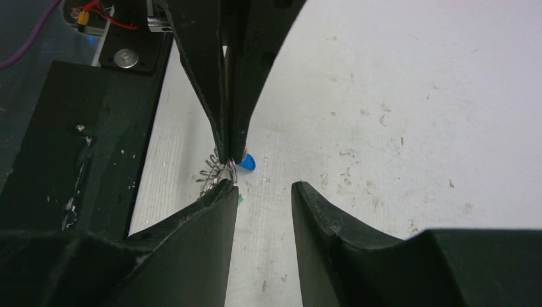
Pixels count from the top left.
<question>Taking 300 mm as the threshold, is the spot at pixel 410,219 beyond it from the camera?
A: No B: Yes</question>
<answer>B: Yes</answer>
<question>The spot at pixel 319,246 — depth?
A: 142 mm B: 78 mm</question>
<answer>B: 78 mm</answer>
<question>Looking at this photo, what's the depth of the spot at pixel 99,211?
A: 308 mm B: 565 mm C: 1039 mm</question>
<answer>A: 308 mm</answer>
<question>How much distance separates the camera from the spot at pixel 224,205?
A: 464 mm B: 111 mm C: 227 mm D: 950 mm</question>
<answer>B: 111 mm</answer>
<question>Work out how far the spot at pixel 33,210 is from the camera's viewpoint.
A: 1203 mm B: 754 mm C: 472 mm D: 296 mm</question>
<answer>D: 296 mm</answer>
<question>Please estimate how far the spot at pixel 410,219 lies from the spot at pixel 418,96.
A: 111 mm B: 350 mm C: 63 mm D: 198 mm</question>
<answer>D: 198 mm</answer>
<question>Measure the straight-line distance from the spot at pixel 33,210 to the spot at pixel 319,246.
A: 347 mm B: 502 mm</question>
<answer>A: 347 mm</answer>
<question>The spot at pixel 418,96 and the spot at pixel 83,55: which one is nearer to the camera?
A: the spot at pixel 418,96 B: the spot at pixel 83,55</question>
<answer>B: the spot at pixel 83,55</answer>
